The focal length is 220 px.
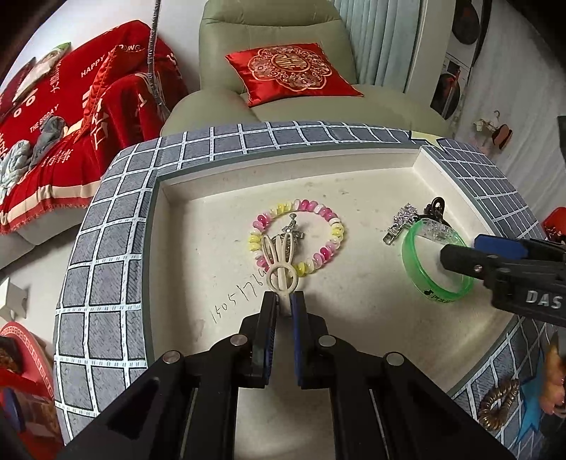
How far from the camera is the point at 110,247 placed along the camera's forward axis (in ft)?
0.48

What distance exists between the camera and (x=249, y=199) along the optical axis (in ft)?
0.60

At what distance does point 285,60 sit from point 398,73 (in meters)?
0.61

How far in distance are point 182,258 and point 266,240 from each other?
0.210 ft

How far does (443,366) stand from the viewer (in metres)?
0.10

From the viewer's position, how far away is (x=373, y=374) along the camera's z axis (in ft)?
0.20

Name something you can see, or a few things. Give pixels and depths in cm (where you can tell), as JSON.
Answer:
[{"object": "brown beaded ring", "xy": [497, 403]}, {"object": "red cushion", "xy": [292, 73], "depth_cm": 58.6}, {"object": "cream rabbit-ear hair clip", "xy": [280, 263], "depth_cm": 14.2}, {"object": "silver cross pendant", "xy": [292, 234], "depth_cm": 15.6}]

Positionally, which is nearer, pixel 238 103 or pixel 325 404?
pixel 325 404

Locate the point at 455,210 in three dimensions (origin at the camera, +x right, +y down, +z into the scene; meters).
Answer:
(0.190, -0.036, 0.188)

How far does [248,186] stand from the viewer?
19.0 cm

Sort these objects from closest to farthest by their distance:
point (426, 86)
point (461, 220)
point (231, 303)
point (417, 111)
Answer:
1. point (231, 303)
2. point (461, 220)
3. point (417, 111)
4. point (426, 86)

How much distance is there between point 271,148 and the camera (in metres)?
0.24

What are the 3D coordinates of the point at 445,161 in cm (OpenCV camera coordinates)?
(26.1, -13.2, 26.9)

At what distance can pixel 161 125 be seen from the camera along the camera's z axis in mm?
530

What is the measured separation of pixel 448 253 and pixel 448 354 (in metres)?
0.07

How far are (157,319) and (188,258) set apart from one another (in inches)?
2.17

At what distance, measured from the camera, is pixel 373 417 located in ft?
0.13

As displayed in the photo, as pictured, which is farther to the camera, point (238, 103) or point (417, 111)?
point (417, 111)
